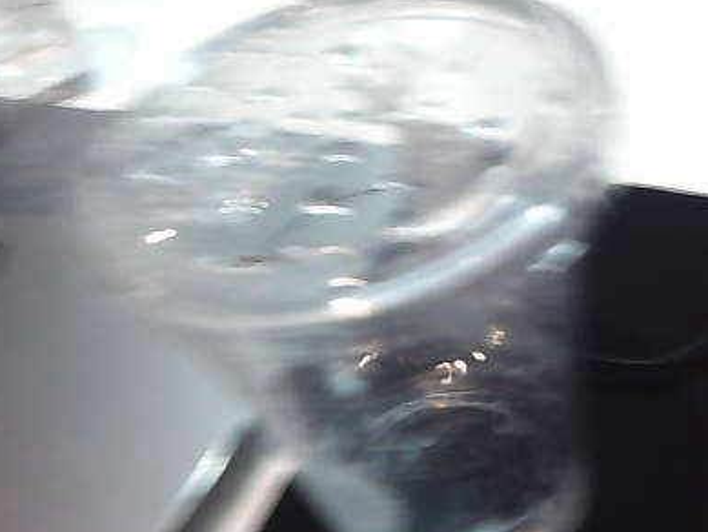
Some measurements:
Query: Give the depth of the point at 603,208 relative to the camera. Reply in plain English.
Result: It's about 28.6 centimetres away.
Query: Give the depth of the point at 445,225 relative to the camera. Reply in plain English.
Result: It's about 11.6 centimetres away.
Query: Give the depth of the point at 292,84 relative to the camera. Reply in plain English.
Result: It's about 14.9 centimetres away.
Query: Give the depth of the point at 328,367 relative to the camera. Reply in plain English.
Result: It's about 12.5 centimetres away.
Query: Give the depth of the point at 386,501 relative to the camera. Reply in plain English.
Result: It's about 16.1 centimetres away.
Query: Give the depth of the point at 505,368 relative to the camera. Reply in plain English.
Result: It's about 14.0 centimetres away.
Query: What's the z-distance of the point at 610,128 from the camera? Reply in plain English.
Result: Somewhere near 32.5 centimetres.
Query: how far is the point at 292,84 from the point at 328,367 in real life
Reply in plain English.
Result: The distance is about 5.4 centimetres.
